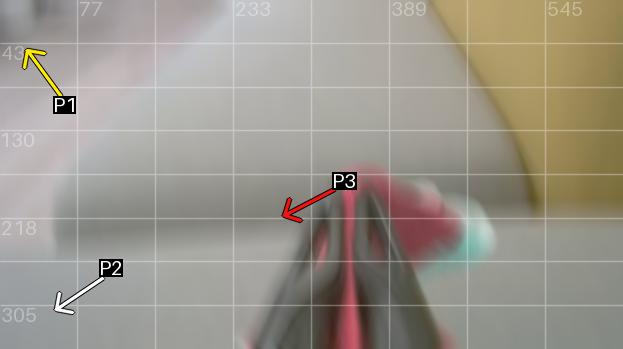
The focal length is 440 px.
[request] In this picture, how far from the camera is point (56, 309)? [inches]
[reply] 11.8 inches
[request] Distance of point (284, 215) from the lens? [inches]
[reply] 18.6 inches
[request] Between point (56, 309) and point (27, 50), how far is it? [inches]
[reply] 102.7 inches
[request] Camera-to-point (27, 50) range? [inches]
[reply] 94.9 inches
